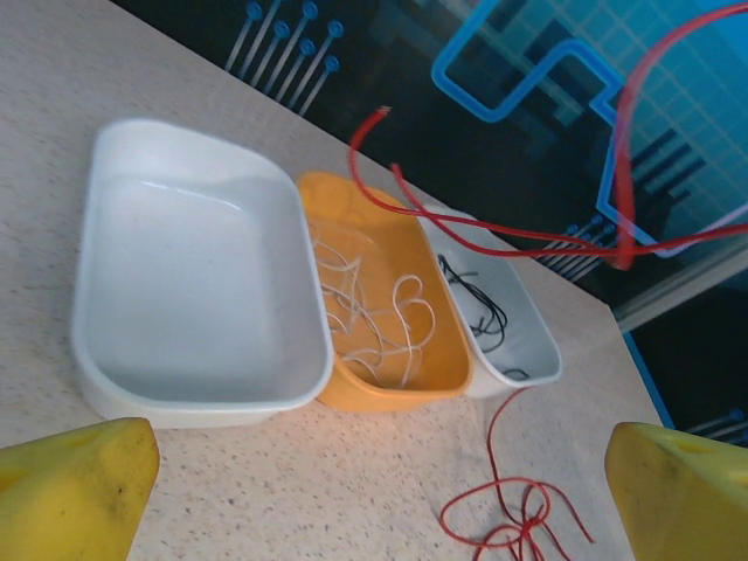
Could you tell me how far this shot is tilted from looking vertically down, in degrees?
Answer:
53
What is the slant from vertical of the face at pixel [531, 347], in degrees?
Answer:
11
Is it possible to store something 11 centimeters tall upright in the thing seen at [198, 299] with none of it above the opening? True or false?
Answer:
False.
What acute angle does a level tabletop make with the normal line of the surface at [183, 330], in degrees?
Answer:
88
